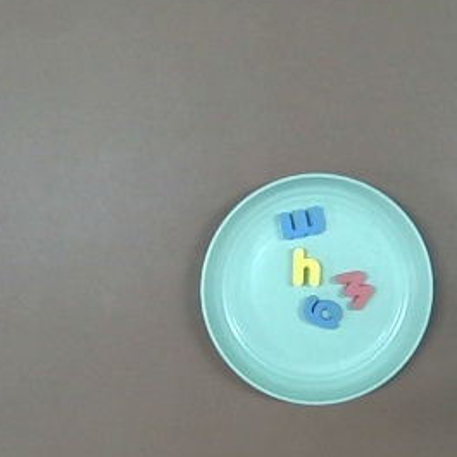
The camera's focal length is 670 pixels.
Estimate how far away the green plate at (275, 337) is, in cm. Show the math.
Actual span ~ 20.0 cm
Opposite edges: (200, 289), (433, 289)
Span in pixels = 433 - 200 = 233 px
Distance from the camera = focal length * actual span / span in pixels = 670 * 20.0 / 233 = 57.5 cm
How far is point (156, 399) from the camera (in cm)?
61.9
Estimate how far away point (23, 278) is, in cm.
61.1
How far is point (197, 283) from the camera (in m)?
0.605
